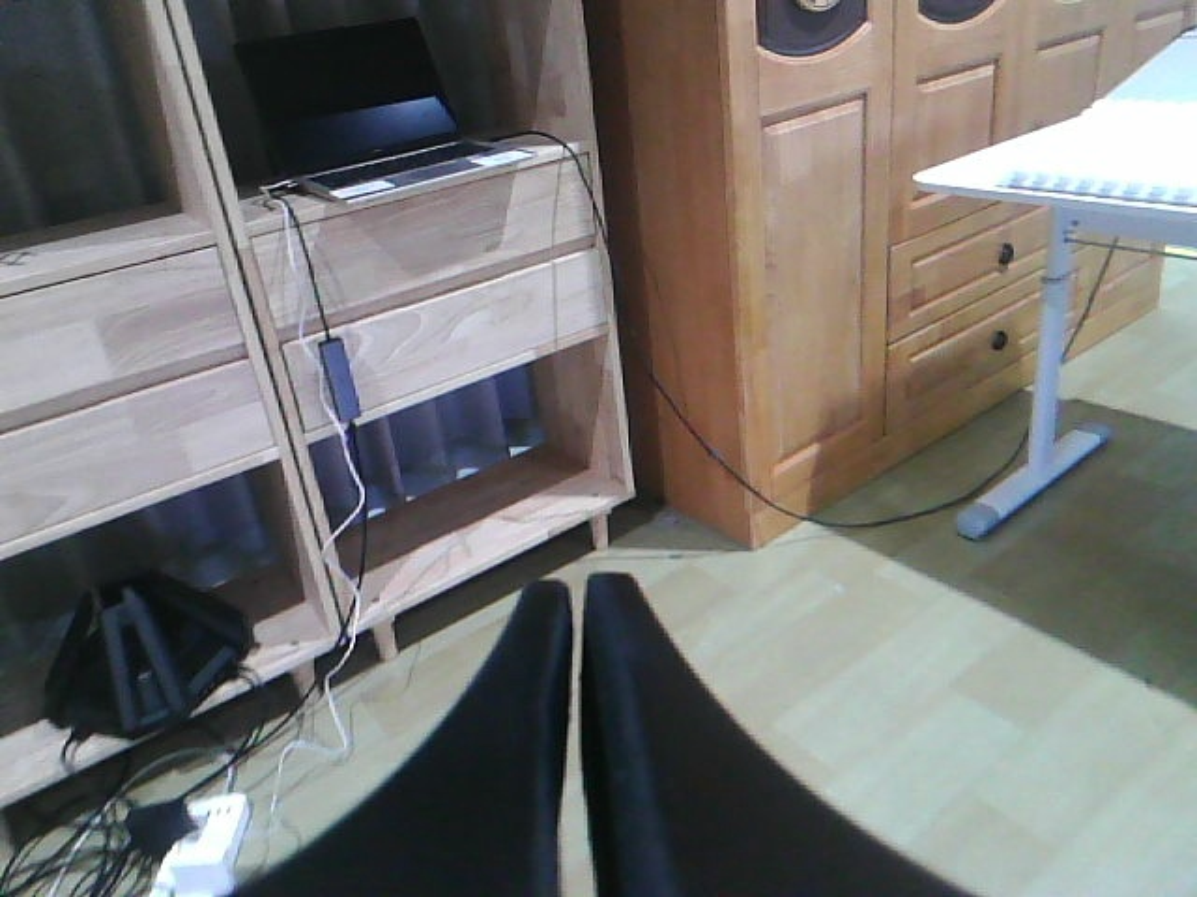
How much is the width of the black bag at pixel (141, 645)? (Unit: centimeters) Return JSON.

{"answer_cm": 22.7}

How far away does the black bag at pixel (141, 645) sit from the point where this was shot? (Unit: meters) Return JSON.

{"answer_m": 1.335}

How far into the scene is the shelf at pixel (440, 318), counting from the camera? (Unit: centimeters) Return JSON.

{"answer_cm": 140.0}

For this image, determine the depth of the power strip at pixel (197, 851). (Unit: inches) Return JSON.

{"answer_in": 47.3}

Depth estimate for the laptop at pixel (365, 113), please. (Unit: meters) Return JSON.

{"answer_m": 1.425}

